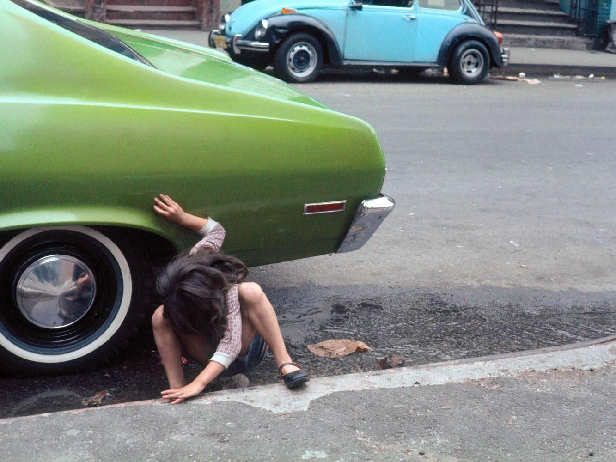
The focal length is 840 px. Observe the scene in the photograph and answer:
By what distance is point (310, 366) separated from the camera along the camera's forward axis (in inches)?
143

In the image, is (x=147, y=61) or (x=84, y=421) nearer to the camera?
(x=84, y=421)

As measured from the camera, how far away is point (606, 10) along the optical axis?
64.4 ft

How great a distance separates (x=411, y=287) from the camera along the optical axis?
466cm

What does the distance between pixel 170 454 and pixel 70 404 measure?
2.32ft

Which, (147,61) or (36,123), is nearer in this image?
(36,123)

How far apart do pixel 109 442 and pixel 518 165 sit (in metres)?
5.76

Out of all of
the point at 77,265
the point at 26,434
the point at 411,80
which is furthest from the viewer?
the point at 411,80

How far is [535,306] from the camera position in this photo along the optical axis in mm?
4496

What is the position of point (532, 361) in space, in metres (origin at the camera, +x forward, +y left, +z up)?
(3.47, -0.92, -0.54)

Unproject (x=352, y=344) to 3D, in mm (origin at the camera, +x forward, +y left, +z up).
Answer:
(3824, -203, -516)

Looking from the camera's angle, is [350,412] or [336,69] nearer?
[350,412]

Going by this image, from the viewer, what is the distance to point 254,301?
325cm

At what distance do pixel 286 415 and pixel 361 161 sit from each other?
4.13 feet

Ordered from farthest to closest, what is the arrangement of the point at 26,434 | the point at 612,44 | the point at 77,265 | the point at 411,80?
the point at 612,44, the point at 411,80, the point at 77,265, the point at 26,434

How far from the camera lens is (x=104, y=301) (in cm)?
332

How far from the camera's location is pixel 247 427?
9.19 ft

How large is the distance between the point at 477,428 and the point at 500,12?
1798 centimetres

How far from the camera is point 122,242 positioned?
10.7ft

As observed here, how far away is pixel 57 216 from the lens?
3024 millimetres

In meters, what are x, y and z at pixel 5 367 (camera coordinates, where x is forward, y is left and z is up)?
(3.22, 1.15, -0.52)

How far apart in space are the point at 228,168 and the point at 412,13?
9946 mm

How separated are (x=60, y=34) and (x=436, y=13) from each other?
1042 cm
